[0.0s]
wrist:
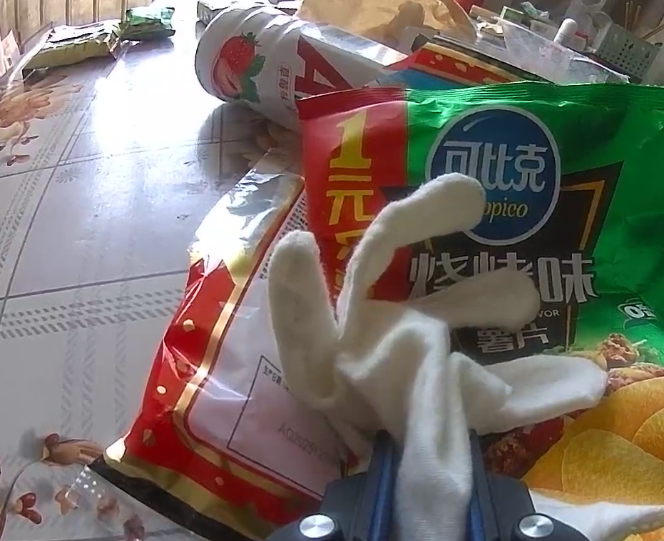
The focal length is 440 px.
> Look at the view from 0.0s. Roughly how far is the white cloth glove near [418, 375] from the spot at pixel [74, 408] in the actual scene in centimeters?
11.0 centimeters
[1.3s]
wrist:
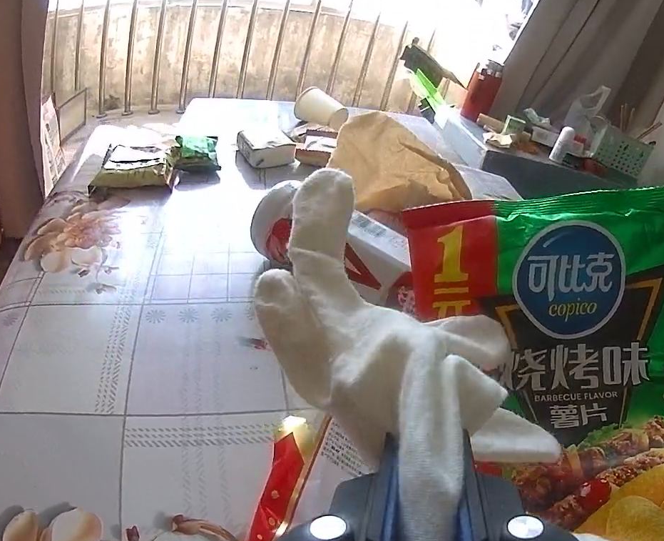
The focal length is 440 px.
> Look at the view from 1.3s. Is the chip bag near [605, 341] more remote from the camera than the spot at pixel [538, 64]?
no
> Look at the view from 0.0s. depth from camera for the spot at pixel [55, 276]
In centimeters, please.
15.6 centimeters
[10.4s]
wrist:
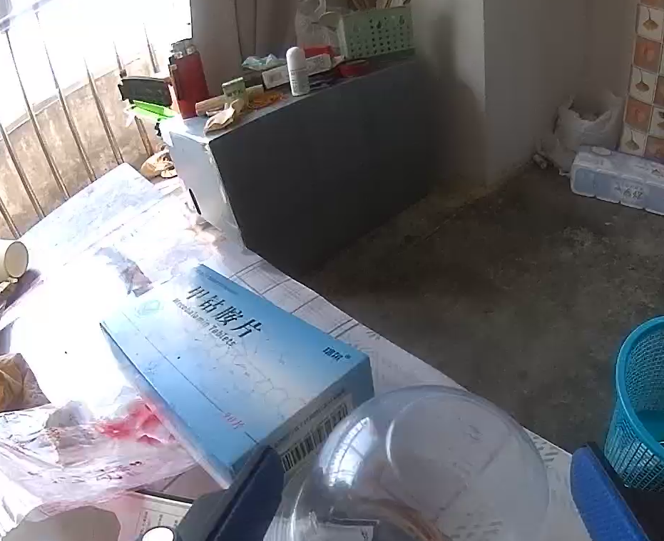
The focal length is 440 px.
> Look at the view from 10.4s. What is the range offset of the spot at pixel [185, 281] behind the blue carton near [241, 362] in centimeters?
5.7 centimeters
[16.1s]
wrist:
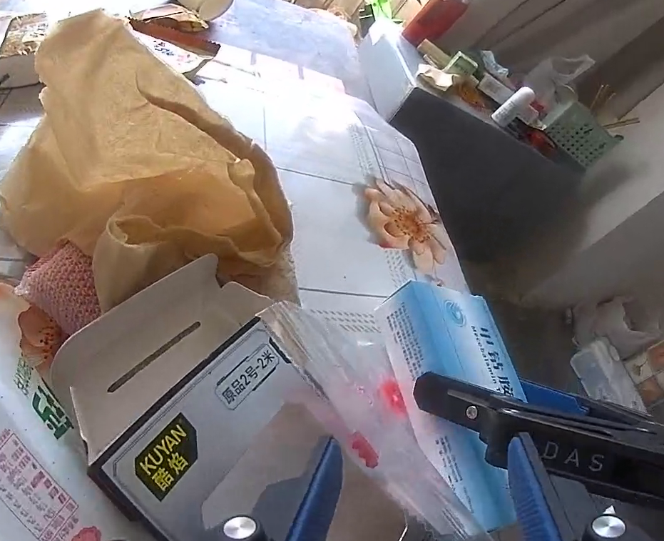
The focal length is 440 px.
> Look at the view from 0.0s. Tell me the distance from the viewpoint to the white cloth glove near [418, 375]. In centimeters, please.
10.6 centimeters
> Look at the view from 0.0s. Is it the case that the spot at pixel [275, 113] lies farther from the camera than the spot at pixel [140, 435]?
yes
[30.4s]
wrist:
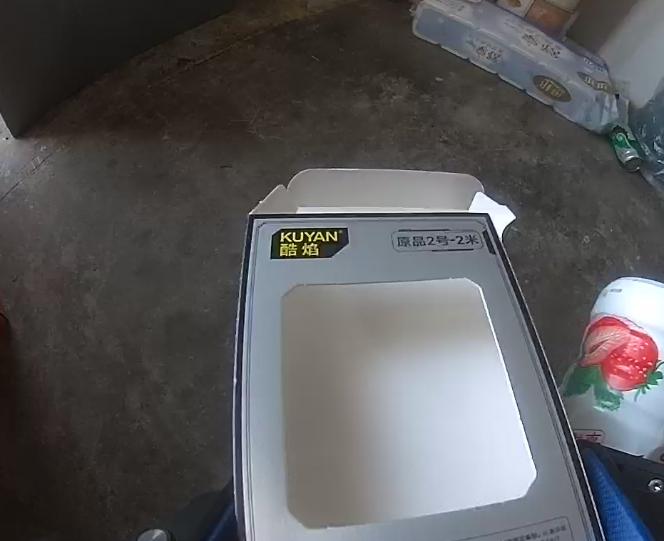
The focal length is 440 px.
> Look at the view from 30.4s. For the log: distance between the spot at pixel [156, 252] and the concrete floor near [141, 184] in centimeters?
13.2 centimeters
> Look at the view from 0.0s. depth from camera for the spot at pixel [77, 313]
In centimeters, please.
14.6 centimeters
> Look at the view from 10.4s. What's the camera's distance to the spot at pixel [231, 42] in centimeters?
99.3 centimeters
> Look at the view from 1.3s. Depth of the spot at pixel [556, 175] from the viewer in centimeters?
101.6 centimeters
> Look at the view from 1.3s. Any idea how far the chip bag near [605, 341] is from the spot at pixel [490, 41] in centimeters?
181.0 centimeters
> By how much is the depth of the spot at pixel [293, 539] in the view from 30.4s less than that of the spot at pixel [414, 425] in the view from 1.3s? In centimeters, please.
2.2 centimeters
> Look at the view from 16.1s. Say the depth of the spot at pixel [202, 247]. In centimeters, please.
16.0 centimeters
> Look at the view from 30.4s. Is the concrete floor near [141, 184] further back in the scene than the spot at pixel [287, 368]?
yes
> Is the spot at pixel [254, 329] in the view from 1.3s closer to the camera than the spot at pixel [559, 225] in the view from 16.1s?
yes
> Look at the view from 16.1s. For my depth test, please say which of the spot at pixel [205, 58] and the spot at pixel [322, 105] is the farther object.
the spot at pixel [322, 105]
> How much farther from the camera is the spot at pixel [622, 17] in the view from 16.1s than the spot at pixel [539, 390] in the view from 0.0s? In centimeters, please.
70.1 centimeters
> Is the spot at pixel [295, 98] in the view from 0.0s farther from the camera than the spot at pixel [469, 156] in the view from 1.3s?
no
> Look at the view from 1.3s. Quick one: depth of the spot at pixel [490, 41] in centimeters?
158.6 centimeters
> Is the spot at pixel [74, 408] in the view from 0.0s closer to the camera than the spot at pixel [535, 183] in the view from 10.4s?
yes
